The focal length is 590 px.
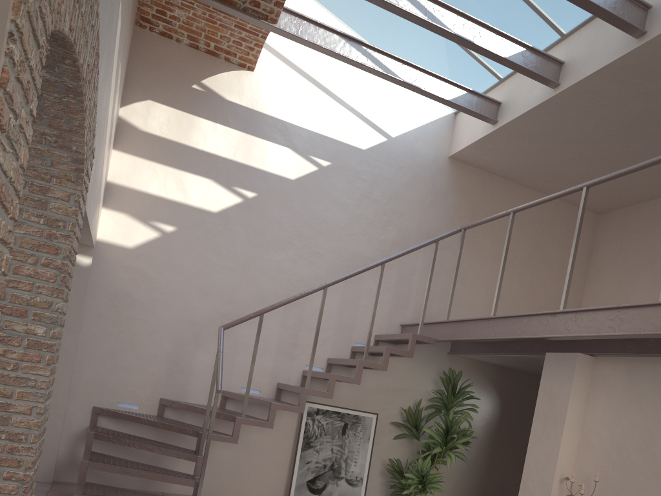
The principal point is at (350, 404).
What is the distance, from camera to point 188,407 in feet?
18.5

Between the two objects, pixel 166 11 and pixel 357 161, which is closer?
pixel 166 11

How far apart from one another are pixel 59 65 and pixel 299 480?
4.51 m

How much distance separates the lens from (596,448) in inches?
187

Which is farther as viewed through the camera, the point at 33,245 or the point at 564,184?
the point at 564,184

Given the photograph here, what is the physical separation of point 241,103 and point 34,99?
475 cm

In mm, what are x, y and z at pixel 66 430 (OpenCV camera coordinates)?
(-2709, 248, 5579)

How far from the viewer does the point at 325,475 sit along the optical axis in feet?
21.1

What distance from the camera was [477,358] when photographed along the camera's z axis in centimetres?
691

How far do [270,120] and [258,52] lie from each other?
604mm

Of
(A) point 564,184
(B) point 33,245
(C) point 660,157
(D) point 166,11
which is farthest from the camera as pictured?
(A) point 564,184

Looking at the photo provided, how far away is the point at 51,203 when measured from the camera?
334 centimetres

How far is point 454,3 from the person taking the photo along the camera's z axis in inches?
210

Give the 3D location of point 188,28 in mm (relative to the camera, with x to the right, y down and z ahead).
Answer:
(-1520, -3533, 5505)

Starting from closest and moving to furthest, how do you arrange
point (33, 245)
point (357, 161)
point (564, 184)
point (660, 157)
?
point (33, 245)
point (660, 157)
point (357, 161)
point (564, 184)

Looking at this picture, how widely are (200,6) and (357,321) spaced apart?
10.7 ft

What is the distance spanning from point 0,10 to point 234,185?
4843 millimetres

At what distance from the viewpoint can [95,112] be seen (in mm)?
3361

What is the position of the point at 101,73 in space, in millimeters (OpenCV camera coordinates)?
(-1453, -1925, 3409)

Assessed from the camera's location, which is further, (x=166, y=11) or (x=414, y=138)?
(x=414, y=138)

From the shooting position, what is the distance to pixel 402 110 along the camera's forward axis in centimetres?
656

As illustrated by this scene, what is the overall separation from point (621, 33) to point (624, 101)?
2.13 ft

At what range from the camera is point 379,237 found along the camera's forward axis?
21.6ft
